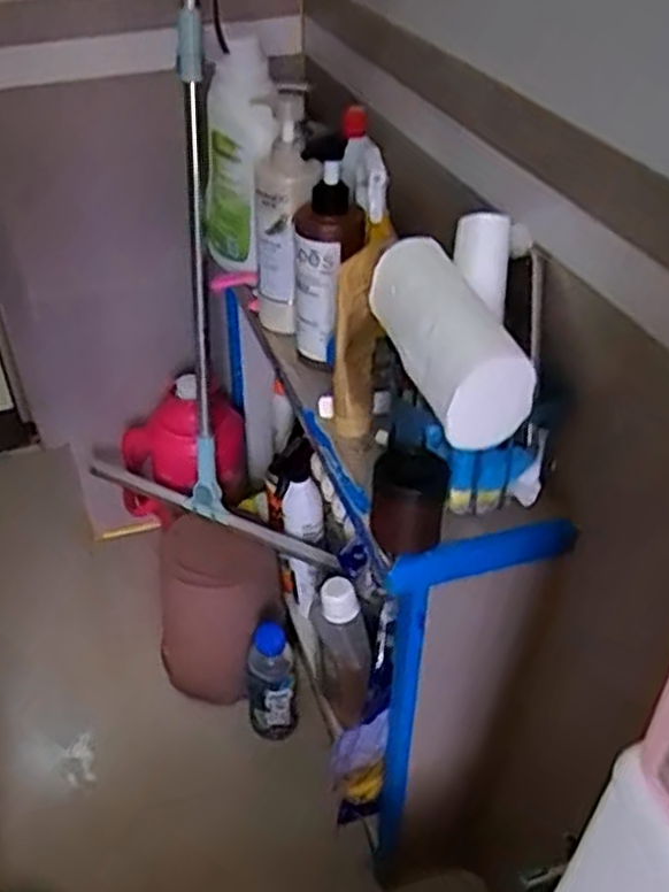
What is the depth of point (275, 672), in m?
1.147
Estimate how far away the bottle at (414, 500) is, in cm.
65.8
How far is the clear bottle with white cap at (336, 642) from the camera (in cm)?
106.8
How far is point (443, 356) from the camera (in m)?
0.597
